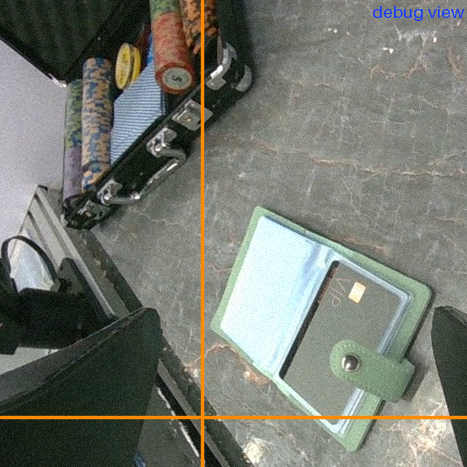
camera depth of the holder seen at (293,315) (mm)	308
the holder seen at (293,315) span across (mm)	102
